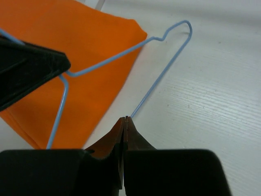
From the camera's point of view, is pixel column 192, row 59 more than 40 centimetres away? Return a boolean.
false
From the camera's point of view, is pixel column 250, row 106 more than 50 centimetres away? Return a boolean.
false
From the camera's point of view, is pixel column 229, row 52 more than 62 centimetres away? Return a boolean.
false
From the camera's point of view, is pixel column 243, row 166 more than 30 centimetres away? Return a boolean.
false
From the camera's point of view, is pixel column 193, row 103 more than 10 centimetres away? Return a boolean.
true
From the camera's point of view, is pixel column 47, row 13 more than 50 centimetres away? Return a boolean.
false
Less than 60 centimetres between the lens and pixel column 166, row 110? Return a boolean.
true
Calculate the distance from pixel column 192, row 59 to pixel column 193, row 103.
approximately 7.5 centimetres
